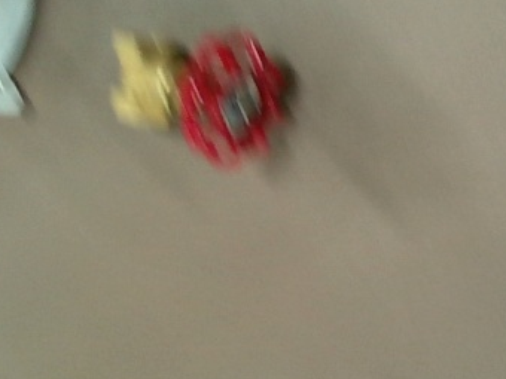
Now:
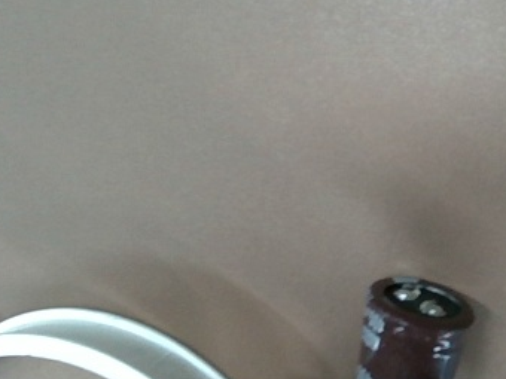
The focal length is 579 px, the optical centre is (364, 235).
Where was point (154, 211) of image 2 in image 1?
out of view
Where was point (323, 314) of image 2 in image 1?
out of view
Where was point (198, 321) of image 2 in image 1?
out of view
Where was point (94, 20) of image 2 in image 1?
out of view
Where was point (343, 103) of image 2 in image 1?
out of view
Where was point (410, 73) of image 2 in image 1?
out of view
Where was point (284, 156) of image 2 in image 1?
out of view
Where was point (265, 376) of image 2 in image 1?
out of view
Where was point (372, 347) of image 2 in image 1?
out of view
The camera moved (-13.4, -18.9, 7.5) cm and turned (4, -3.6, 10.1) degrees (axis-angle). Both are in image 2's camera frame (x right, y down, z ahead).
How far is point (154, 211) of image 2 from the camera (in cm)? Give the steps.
Same point in image 1: out of view, so can't triangulate
Depth ~ 18.6 cm
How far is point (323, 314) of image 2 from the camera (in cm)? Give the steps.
Same point in image 1: out of view, so can't triangulate
Depth ~ 18.0 cm
